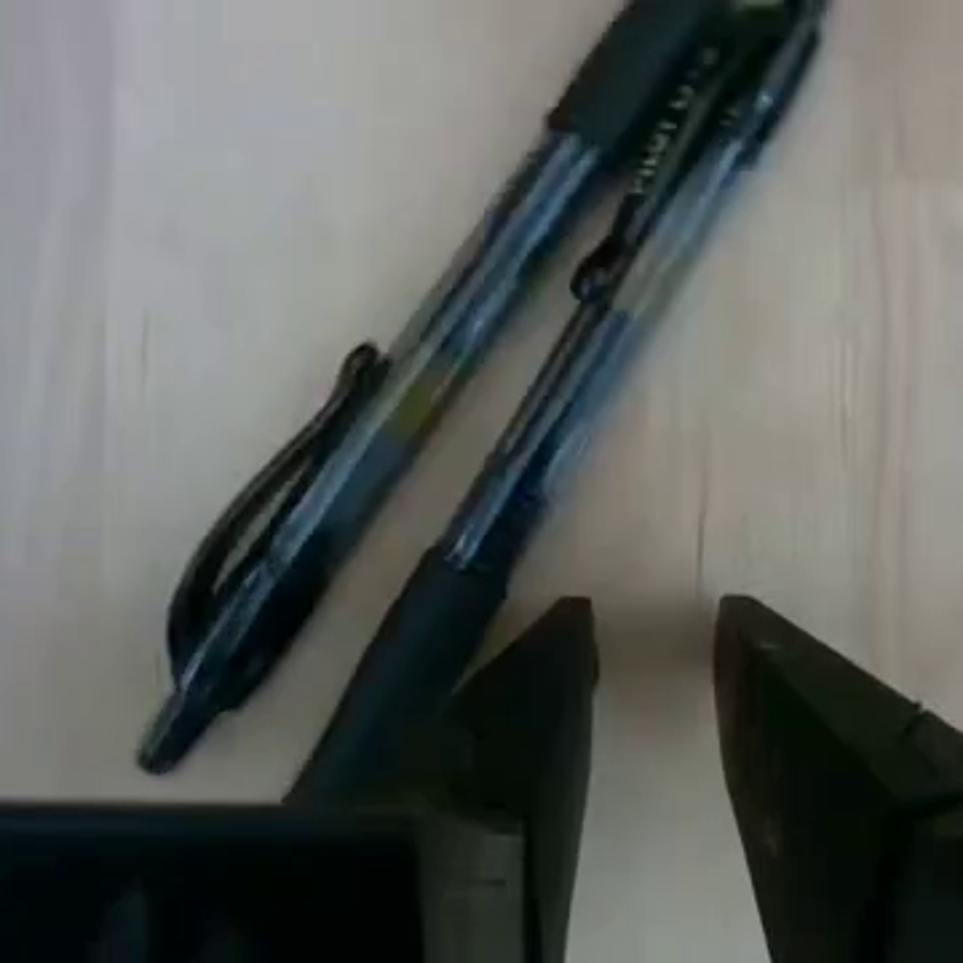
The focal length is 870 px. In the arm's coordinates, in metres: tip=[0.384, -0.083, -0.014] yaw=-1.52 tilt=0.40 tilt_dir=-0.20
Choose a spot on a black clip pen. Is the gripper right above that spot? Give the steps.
Black clip pen: at (734, 92)
Spot straight below the gripper: (657, 641)
Error right in the picture: about 0.007 m
Error up in the picture: about 0.066 m
Picture right, in the arm's axes = (cos(yaw), sin(yaw)) = (cos(-1.52), sin(-1.52)) = (0.051, -0.999)
Picture up, in the arm's axes = (-sin(yaw), cos(yaw)) = (0.999, 0.051)
Move = error right * picture right + error up * picture up = 0.007 * (0.051, -0.999) + 0.066 * (0.999, 0.051) = (0.066, -0.004) m
New position = tip + move = (0.384, -0.083) + (0.066, -0.004) = (0.450, -0.087) m
Length of the move = sqrt(0.066^2 + (-0.004)^2) = 0.066 m
Lined up (within 0.02 m)? 0.066 >= 0.02, so no
